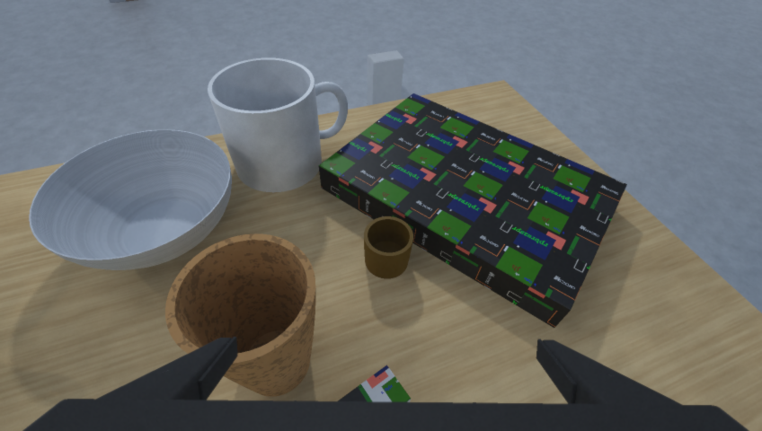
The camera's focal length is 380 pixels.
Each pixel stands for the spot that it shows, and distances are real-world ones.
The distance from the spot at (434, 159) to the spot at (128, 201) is 30.4 cm.
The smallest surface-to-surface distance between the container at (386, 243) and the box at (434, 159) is 1.0 cm.
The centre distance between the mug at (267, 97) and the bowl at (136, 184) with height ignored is 13.7 cm.
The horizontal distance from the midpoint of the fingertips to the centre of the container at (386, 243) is 14.7 cm.
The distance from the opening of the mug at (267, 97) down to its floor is 9.6 cm.
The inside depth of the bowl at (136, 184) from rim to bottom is 5.8 cm.
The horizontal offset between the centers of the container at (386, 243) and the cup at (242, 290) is 12.6 cm.
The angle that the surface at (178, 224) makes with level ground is 0 degrees.
